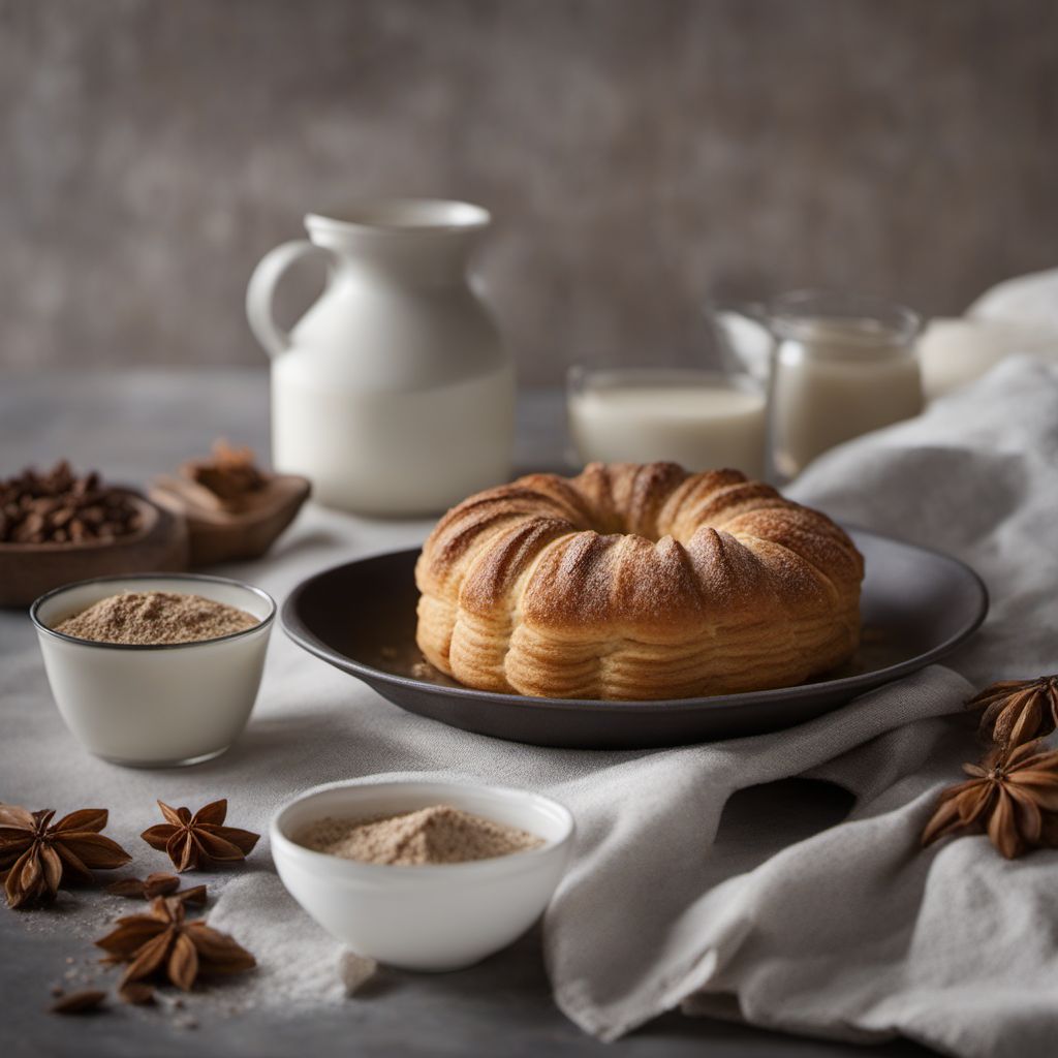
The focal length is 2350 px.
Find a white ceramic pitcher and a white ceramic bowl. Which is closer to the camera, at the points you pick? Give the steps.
White ceramic pitcher: pixel (389, 362), depth ≈ 98.9 cm
White ceramic bowl: pixel (425, 891), depth ≈ 61.2 cm
Depths: 61.2 < 98.9
Closer to the camera: white ceramic bowl
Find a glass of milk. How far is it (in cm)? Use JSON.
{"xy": [666, 416], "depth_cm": 101.4}
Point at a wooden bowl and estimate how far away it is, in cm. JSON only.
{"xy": [229, 519], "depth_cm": 94.7}
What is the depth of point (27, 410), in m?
1.217
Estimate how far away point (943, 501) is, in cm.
91.2
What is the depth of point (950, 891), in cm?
64.6
